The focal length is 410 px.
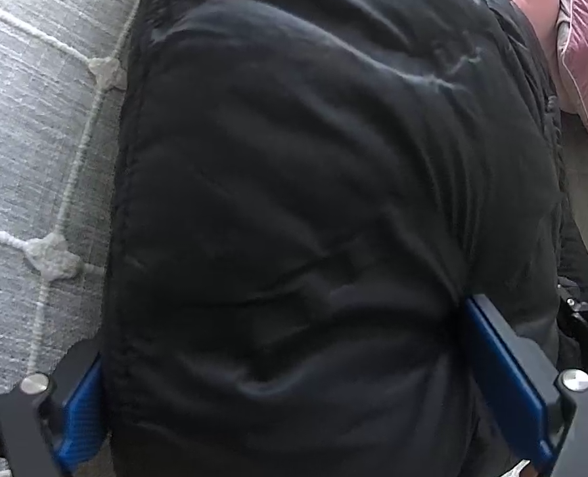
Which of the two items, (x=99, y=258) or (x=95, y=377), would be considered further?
(x=99, y=258)

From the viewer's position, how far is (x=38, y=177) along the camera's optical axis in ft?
0.336

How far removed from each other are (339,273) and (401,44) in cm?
5.8

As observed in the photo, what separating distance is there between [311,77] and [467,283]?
7.1 centimetres

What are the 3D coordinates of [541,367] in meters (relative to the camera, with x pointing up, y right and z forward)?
(-0.031, 0.056, 0.077)

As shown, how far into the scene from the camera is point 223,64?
3.00 inches

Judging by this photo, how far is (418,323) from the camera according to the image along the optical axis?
96mm

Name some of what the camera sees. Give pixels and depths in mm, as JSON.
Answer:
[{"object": "folded black puffer jacket", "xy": [319, 171], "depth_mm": 80}]

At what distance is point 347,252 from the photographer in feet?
0.280

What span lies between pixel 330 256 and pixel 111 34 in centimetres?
11.9

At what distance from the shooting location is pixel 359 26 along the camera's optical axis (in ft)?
0.281

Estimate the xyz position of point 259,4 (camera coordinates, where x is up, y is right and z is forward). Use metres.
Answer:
(0.052, -0.008, 0.080)

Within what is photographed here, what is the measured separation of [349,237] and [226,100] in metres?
0.038

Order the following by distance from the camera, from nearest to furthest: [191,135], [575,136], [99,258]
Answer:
[191,135] → [99,258] → [575,136]

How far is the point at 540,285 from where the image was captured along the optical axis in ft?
0.401

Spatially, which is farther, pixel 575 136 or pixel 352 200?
pixel 575 136

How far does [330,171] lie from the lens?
0.081m

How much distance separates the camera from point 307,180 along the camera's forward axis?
3.15 inches
